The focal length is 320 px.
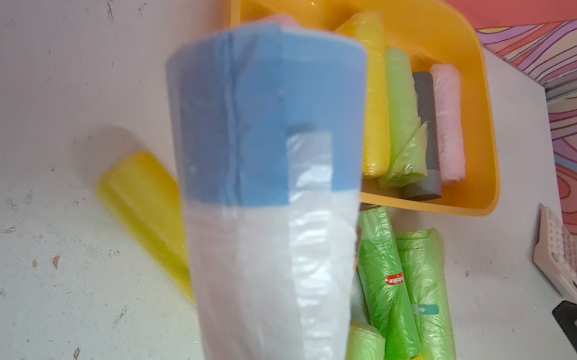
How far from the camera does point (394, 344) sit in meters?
0.316

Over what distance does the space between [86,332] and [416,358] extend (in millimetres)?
300

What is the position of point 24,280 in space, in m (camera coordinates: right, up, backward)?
(-0.179, -0.064, -0.201)

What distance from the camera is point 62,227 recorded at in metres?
0.219

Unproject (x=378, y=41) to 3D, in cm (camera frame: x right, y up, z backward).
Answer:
(9.5, 13.7, -36.4)

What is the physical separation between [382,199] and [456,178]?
17.8 centimetres

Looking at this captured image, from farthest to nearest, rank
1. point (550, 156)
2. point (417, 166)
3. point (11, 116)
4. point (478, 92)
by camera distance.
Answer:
point (550, 156)
point (478, 92)
point (417, 166)
point (11, 116)

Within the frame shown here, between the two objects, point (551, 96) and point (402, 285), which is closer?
point (402, 285)

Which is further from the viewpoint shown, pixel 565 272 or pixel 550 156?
pixel 550 156

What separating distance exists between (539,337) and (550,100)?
19.67 inches

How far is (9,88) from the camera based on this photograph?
221 mm

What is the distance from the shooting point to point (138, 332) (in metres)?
0.230

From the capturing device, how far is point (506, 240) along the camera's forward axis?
52.9 centimetres

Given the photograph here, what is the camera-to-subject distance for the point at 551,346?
53.6cm

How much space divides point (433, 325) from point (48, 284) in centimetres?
35.3

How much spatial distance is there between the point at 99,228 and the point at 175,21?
0.191 meters

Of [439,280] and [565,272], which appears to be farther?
[565,272]

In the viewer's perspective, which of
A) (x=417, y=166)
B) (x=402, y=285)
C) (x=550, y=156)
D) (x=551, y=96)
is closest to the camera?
(x=402, y=285)

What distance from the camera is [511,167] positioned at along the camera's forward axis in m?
0.584

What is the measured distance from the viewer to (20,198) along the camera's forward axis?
0.210 metres

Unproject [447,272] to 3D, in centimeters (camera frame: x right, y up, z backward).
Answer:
(20.8, -11.7, -43.8)

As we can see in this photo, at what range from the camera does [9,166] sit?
0.210 metres

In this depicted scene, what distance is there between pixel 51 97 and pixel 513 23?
2.349ft
